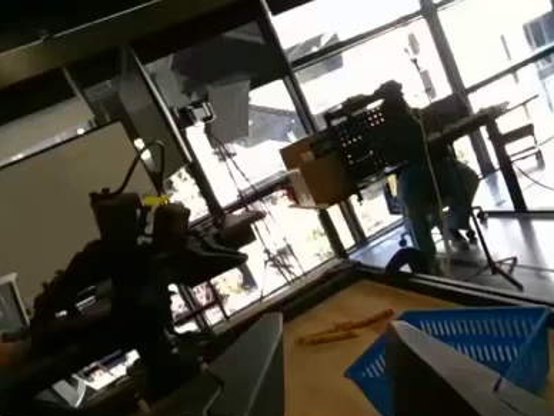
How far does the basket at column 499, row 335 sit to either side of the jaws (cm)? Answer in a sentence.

Lining my fingers up with the basket at column 499, row 335 takes a sideways move of 17 cm right.

